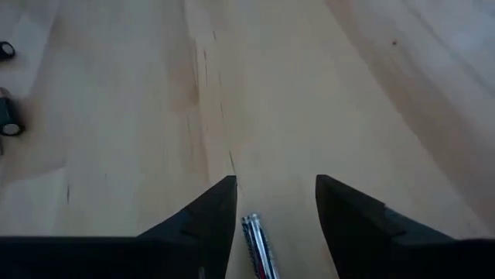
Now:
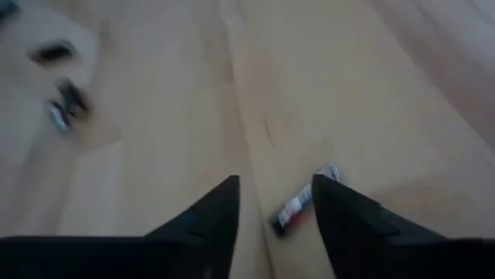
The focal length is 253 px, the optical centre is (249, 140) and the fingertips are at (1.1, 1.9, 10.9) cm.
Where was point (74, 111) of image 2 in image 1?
[7, 132]
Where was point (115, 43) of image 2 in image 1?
[68, 41]
